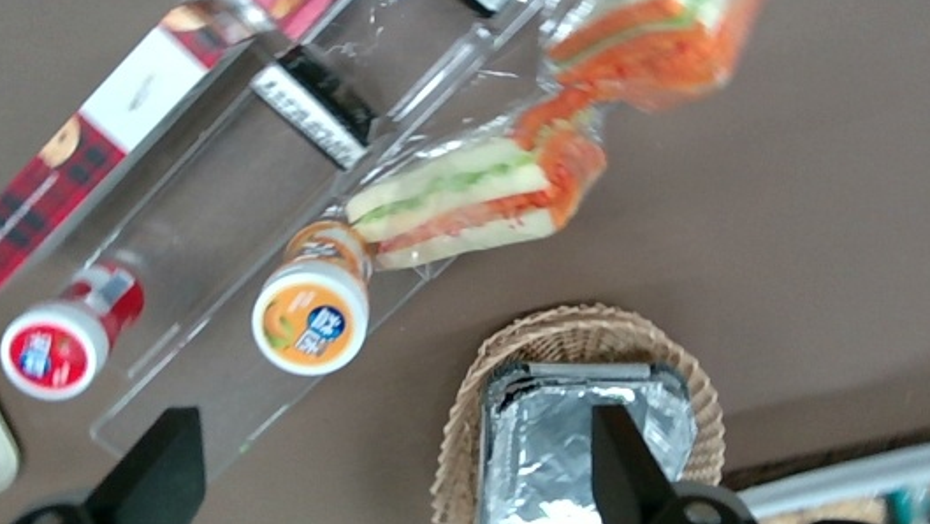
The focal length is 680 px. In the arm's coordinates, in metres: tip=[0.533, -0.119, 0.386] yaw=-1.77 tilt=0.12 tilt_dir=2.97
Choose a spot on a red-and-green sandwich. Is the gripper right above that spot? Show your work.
Red-and-green sandwich: at (465, 197)
Where the gripper would land: (425, 196)
Error right in the picture ≈ 0.018 m
Error up in the picture ≈ 0.005 m
Picture right, in the arm's axes = (cos(yaw), sin(yaw)) = (cos(-1.77), sin(-1.77)) = (-0.198, -0.980)
Picture up, in the arm's axes = (-sin(yaw), cos(yaw)) = (0.980, -0.198)
Move = error right * picture right + error up * picture up = 0.018 * (-0.198, -0.980) + 0.005 * (0.980, -0.198) = (0.001, -0.019) m
Goal = tip + move = (0.533, -0.119) + (0.001, -0.019) = (0.534, -0.138) m
Distance to move = sqrt(0.001^2 + (-0.019)^2) = 0.019 m
Lined up (within 0.02 m)? 0.019 < 0.02, so yes
